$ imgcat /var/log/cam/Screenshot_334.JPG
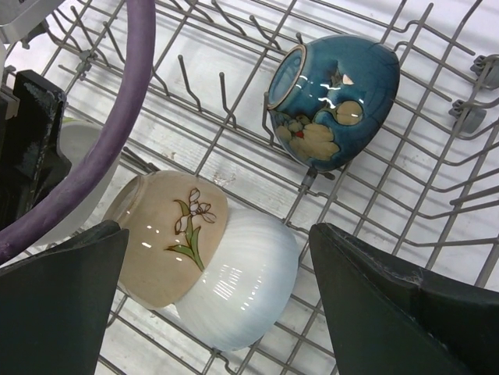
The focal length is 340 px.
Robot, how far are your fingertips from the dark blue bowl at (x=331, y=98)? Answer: 6.2 inches.
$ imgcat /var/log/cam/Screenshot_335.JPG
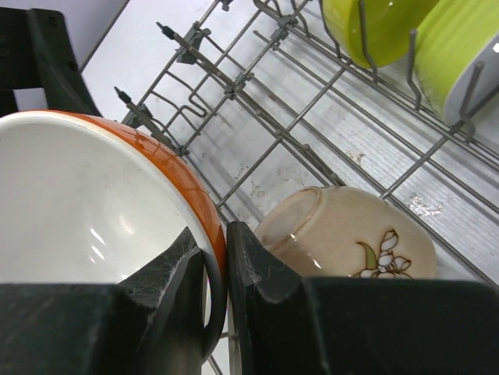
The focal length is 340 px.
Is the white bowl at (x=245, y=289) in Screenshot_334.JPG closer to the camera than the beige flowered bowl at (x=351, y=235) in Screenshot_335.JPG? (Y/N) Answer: N.
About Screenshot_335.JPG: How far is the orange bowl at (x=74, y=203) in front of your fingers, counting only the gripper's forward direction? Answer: 0.5 inches.
